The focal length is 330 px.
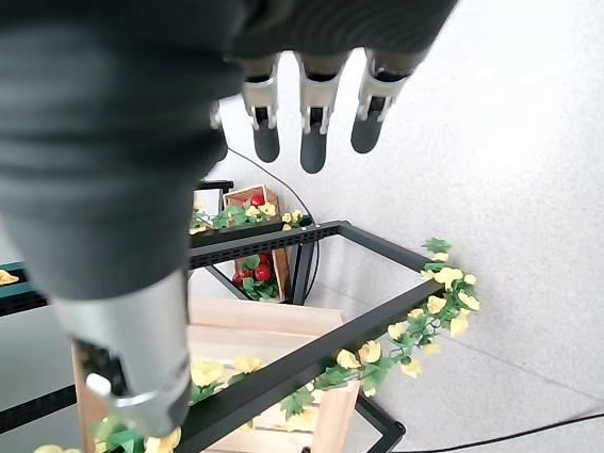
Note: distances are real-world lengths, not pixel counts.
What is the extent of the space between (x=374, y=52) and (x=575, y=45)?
60.4cm

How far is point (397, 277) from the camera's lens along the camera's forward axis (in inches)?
31.23

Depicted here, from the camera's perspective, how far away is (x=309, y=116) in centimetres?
16.9

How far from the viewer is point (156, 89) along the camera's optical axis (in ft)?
0.157

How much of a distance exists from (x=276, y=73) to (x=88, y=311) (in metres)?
0.120

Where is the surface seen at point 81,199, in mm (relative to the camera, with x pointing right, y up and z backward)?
(-34, 4, -49)

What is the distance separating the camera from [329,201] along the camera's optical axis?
35.92 inches

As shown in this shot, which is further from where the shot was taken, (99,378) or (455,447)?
(455,447)

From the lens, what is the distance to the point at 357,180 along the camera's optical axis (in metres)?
0.837

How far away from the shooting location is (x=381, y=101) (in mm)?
154

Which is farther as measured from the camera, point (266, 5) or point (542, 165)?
point (542, 165)

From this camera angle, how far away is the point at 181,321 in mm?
69

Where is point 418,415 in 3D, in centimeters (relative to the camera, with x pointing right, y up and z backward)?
(26.9, -44.0, -79.9)

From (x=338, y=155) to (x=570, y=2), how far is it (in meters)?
0.475

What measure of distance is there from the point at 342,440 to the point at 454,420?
37.2 cm

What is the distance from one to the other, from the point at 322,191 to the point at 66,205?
2.913 ft

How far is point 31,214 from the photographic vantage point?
49mm

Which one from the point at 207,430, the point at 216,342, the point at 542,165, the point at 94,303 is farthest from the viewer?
the point at 542,165

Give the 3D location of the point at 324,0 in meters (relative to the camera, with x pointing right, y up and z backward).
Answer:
(0.004, 0.043, -0.067)

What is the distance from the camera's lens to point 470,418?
2.331 feet

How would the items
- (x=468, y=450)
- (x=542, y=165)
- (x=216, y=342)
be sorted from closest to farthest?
(x=216, y=342) → (x=542, y=165) → (x=468, y=450)

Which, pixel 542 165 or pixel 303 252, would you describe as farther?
pixel 303 252

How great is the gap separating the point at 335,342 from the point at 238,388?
143 millimetres
